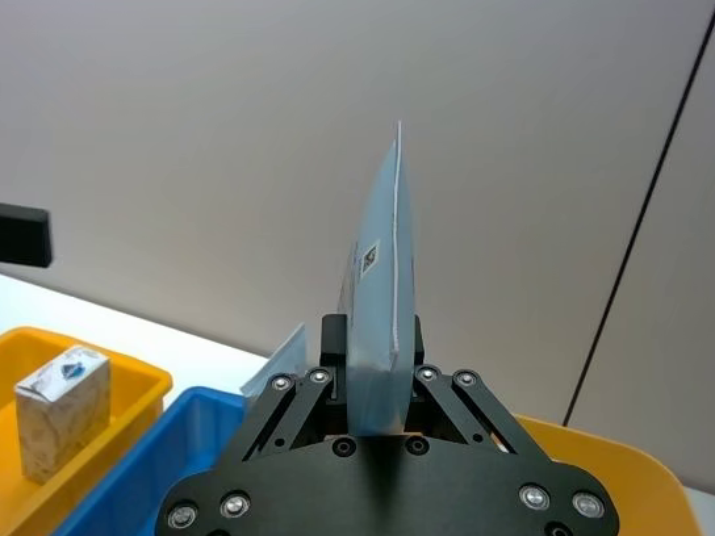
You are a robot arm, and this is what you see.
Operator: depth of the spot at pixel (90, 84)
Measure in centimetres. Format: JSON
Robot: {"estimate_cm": 51.9}
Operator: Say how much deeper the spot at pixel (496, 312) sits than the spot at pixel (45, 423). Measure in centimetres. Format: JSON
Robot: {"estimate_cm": 12.4}
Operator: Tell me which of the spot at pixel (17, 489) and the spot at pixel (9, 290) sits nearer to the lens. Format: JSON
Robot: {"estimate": "spot at pixel (17, 489)"}
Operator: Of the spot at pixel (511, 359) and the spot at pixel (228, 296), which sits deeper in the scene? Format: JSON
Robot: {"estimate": "spot at pixel (228, 296)"}
